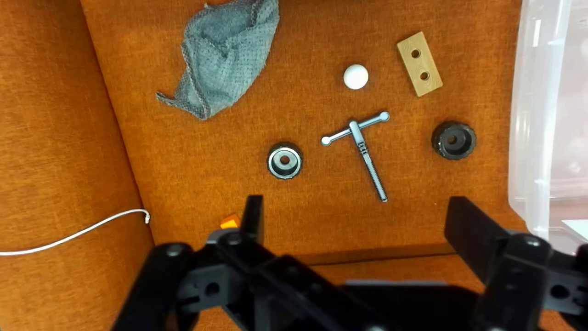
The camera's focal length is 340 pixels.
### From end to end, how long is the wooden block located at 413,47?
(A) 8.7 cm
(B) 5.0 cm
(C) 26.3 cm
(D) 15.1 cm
(A)

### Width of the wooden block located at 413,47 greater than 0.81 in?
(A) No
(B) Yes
(B)

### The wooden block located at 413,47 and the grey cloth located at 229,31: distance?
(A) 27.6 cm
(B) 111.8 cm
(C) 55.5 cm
(A)

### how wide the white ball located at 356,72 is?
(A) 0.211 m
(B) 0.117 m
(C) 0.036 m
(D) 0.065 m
(C)

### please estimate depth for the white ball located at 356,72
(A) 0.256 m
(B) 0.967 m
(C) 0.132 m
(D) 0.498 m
(D)

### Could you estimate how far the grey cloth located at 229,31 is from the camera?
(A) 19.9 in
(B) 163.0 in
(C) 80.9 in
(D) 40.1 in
(A)

